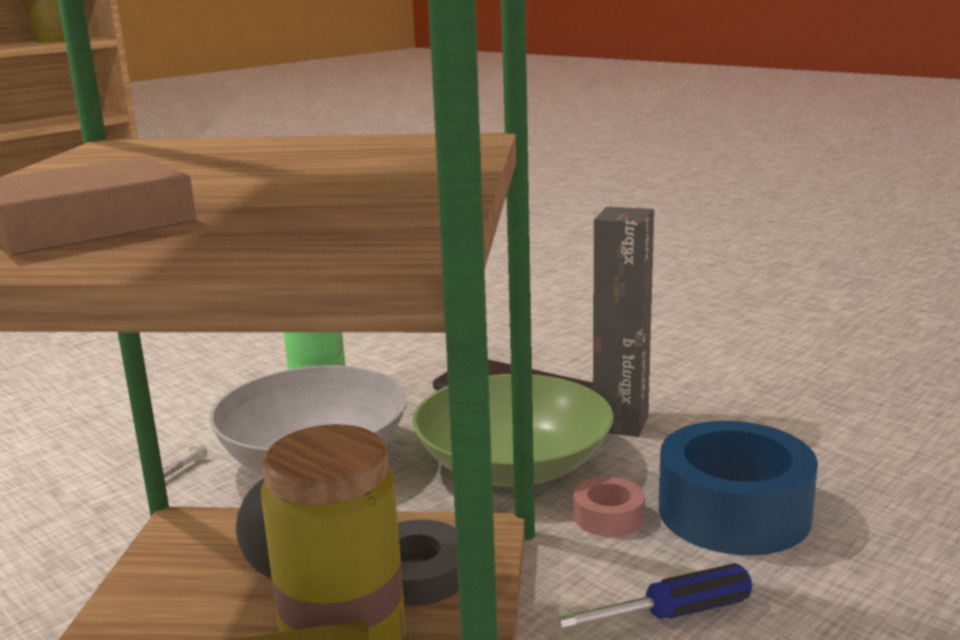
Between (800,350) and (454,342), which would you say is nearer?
(454,342)

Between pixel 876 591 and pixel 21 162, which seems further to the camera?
pixel 21 162

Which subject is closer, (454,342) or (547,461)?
(454,342)

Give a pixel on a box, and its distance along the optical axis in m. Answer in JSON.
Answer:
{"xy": [623, 314], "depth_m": 0.800}

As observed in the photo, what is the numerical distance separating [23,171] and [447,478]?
39.2 cm

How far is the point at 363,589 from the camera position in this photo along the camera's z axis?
0.52 meters

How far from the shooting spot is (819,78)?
9.641ft

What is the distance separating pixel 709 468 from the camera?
74.8 cm

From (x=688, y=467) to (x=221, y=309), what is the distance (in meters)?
0.43

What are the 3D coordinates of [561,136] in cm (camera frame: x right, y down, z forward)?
(18.3, -41.1, 218.5)

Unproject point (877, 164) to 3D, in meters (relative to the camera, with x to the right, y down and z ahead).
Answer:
(0.734, -0.287, 1.801)

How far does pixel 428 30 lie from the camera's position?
169.24 inches

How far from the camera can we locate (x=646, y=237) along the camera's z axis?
2.563 ft

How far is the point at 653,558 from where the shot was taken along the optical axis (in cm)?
66.9

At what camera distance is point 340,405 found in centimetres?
86.1

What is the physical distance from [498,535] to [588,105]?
207.7 cm

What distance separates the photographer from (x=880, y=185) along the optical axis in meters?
1.65

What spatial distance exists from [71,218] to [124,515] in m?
0.42
